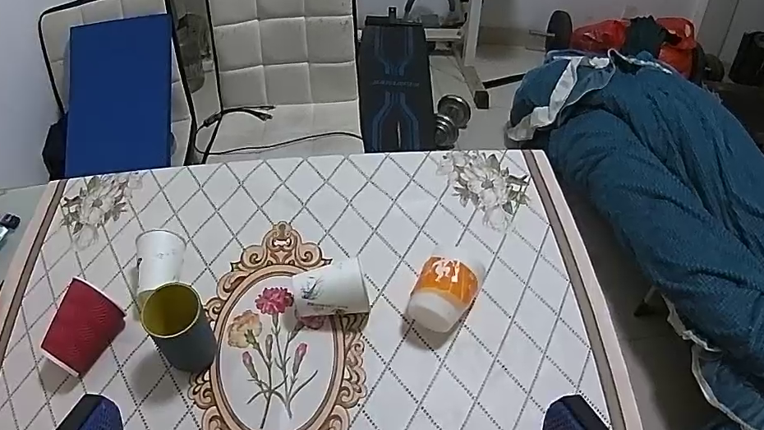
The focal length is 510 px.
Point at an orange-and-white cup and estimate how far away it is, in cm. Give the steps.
Pixel: (452, 275)
Opposite edges: (428, 329), (465, 247)
Size in pixels = √((465 - 428)² + (329 - 247)²) = 90 px
Actual size ≈ 11.2 cm
Depth = focal length × actual size / size in pixels = 510 × 11.2 / 90 = 63.5 cm
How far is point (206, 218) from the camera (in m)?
0.77
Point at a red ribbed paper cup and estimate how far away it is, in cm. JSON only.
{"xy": [87, 320], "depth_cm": 58.8}
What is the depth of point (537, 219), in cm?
74.4
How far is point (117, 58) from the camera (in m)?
1.21
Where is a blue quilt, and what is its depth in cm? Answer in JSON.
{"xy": [671, 197], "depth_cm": 122.2}
